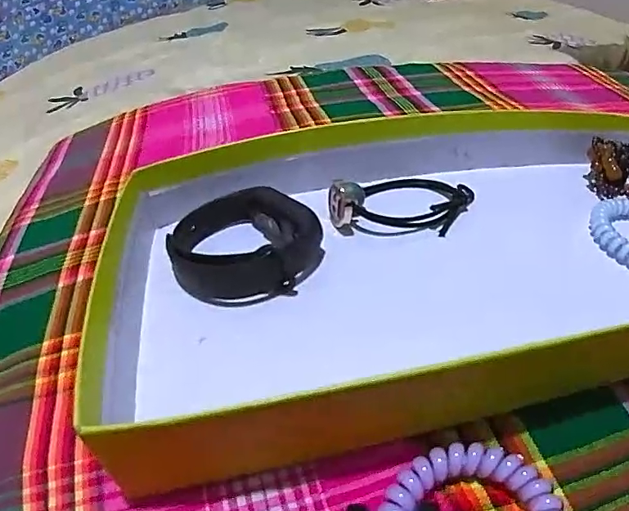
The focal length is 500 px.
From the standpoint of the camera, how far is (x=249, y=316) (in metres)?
0.178

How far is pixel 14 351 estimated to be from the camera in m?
0.184

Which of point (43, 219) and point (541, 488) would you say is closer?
point (541, 488)

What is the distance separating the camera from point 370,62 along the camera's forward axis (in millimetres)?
698

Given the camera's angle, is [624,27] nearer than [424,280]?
No

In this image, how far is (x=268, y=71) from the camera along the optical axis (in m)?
0.715

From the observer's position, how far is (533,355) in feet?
0.379

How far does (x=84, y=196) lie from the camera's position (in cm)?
28.6

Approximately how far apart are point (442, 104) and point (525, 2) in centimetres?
121.0

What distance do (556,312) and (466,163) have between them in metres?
0.109

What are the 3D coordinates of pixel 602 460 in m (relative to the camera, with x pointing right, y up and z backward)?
(0.083, -0.056, -0.118)

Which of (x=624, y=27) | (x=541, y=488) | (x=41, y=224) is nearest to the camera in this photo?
(x=541, y=488)

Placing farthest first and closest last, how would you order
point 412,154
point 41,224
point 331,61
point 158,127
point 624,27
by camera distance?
point 624,27 → point 331,61 → point 158,127 → point 41,224 → point 412,154

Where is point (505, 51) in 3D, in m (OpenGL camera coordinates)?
(0.293, 0.355, -0.747)

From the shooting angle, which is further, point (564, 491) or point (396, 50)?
point (396, 50)

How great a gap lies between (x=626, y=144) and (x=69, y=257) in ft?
0.947

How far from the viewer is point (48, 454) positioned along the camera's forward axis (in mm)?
141

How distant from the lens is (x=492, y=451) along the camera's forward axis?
0.120 metres

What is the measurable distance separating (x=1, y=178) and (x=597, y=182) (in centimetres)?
63.4

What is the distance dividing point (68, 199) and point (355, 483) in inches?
9.91

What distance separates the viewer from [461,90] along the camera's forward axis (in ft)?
1.192

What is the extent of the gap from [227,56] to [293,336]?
0.778 metres

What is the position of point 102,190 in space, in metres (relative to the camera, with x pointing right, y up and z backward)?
(-0.129, 0.046, -0.289)
